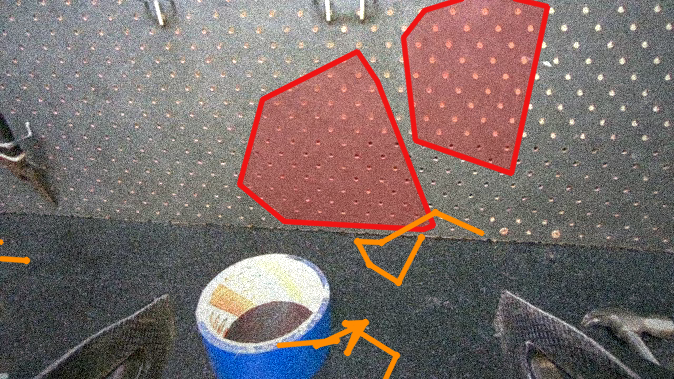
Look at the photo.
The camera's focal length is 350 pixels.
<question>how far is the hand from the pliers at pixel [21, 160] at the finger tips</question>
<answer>44.2 centimeters</answer>
